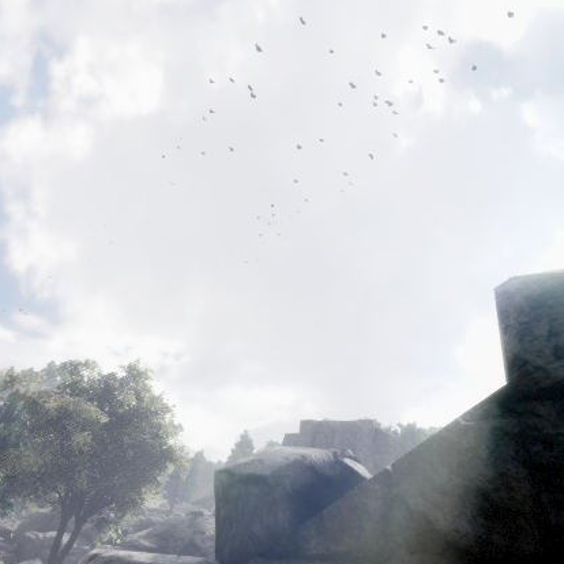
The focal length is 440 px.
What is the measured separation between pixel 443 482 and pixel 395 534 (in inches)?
8.5

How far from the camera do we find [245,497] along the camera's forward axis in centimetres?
166

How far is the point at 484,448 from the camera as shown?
1334 mm

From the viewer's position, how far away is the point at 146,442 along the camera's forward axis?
28.3 metres

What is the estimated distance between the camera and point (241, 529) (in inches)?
63.3

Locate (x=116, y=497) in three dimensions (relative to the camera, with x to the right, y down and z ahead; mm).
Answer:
(-10464, 13876, 28878)

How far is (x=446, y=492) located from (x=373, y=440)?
33.6 metres

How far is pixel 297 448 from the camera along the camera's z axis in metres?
1.87

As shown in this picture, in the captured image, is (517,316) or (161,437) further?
(161,437)

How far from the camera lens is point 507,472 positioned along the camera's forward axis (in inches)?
50.1

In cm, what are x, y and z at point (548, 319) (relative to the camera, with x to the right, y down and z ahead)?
(91, 13, 142)

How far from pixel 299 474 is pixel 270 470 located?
0.11 metres

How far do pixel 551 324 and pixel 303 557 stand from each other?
1121 mm

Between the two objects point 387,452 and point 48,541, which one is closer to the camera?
point 387,452

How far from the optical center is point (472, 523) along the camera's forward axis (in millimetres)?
1246

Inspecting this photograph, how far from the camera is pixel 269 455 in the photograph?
1.84 meters

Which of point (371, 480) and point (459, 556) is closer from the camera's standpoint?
point (459, 556)

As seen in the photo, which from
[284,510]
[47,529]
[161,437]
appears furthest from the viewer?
[47,529]

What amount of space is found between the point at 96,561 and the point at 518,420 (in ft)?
5.24

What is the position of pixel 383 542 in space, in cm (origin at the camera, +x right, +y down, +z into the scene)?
(32, 80, 132)

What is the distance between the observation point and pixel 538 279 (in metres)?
1.50

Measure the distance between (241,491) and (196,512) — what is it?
43.6m

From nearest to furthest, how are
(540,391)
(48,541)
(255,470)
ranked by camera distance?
(540,391)
(255,470)
(48,541)
